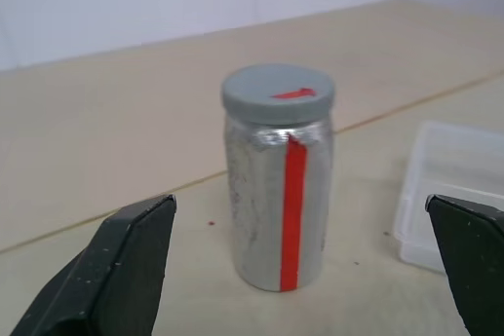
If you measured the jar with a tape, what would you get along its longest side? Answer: About 4.6 inches.
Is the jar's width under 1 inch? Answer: No.
